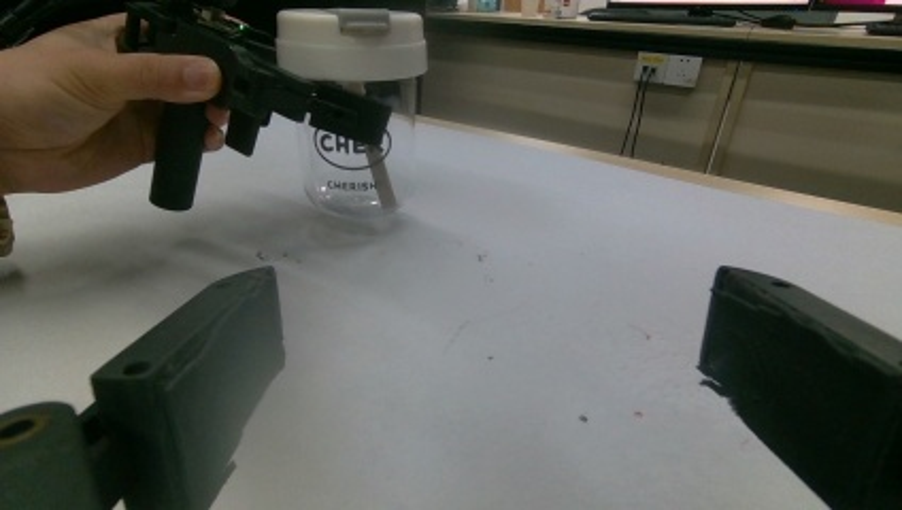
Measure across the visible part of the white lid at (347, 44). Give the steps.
Physical size ≈ 7.6 cm
Endpoints: (277, 44), (424, 44)
Apparent size = 424 − 277 = 147 px
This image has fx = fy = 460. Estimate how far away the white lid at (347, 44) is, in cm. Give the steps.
Distance from the camera = focal length × physical size / apparent size = 460 × 7.6 / 147 = 23.8 cm
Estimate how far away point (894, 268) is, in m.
0.28
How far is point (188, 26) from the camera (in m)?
0.21
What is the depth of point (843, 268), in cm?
27.9
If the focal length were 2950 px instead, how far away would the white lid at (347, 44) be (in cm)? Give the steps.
Distance from the camera = focal length × physical size / apparent size = 2950 × 7.6 / 147 = 152.5 cm
